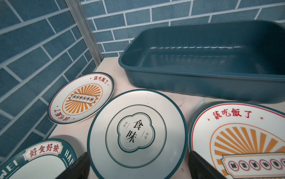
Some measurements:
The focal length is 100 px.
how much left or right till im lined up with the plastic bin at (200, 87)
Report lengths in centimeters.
12.5 centimeters right
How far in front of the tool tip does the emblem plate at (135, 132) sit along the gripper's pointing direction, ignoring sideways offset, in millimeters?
86 millimeters
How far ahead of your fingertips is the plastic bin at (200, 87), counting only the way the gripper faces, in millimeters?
121 millimeters
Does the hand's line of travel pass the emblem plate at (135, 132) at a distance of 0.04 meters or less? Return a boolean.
false
